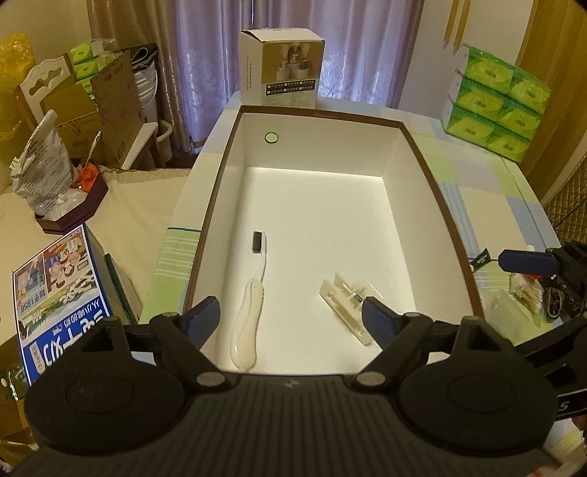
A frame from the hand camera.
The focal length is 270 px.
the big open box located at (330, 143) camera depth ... 40.2 centimetres
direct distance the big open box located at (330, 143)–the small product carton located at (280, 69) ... 19.5 centimetres
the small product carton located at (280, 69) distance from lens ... 45.0 centimetres
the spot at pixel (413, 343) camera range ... 7.5 centimetres
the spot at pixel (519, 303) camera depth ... 31.9 centimetres
